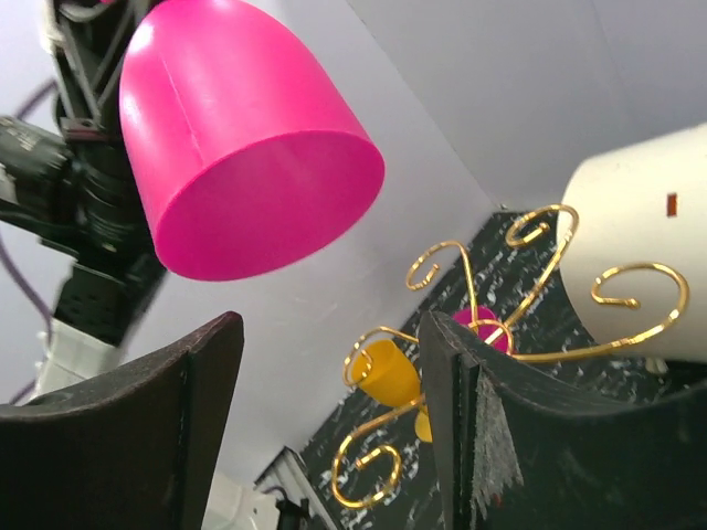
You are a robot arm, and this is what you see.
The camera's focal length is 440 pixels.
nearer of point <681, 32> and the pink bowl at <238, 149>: the pink bowl at <238, 149>
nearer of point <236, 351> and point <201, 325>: point <236, 351>
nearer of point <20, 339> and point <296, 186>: point <296, 186>
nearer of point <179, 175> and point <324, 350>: point <179, 175>
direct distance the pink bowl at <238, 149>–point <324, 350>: 0.84 metres
